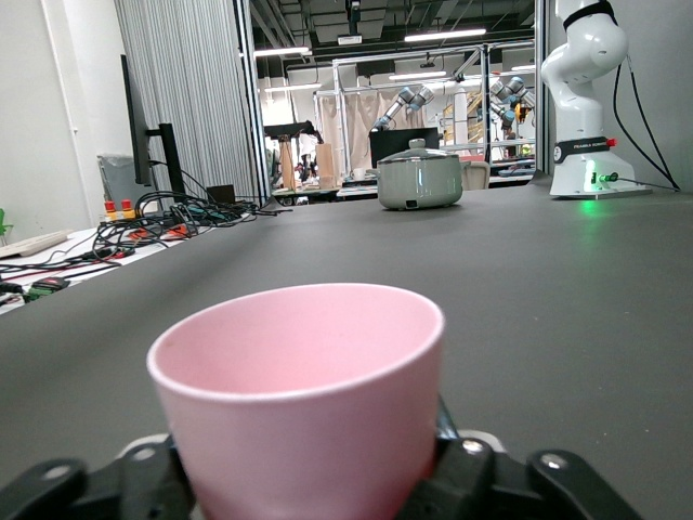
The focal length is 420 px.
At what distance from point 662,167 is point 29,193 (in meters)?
3.00

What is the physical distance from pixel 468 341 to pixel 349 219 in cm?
83.0

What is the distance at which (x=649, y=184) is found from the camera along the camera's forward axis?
107.1cm

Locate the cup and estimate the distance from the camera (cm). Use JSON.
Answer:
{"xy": [303, 407], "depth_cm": 8.5}

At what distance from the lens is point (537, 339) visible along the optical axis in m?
0.28

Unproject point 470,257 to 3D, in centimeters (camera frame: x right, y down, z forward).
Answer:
(15.4, -0.9, 53.6)

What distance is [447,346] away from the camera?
0.28 metres

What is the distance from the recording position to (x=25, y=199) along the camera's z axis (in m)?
2.45

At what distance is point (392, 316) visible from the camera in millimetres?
136

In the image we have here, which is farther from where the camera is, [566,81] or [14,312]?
[566,81]

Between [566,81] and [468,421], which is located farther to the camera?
[566,81]

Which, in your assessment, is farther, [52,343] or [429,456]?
[52,343]

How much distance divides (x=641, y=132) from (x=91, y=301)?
127.0 centimetres

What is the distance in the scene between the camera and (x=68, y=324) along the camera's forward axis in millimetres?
411

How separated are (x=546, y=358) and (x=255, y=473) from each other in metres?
0.21

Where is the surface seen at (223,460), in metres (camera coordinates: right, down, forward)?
(-0.028, 0.043, 0.092)

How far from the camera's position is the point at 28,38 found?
7.368ft

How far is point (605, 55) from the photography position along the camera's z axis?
927mm
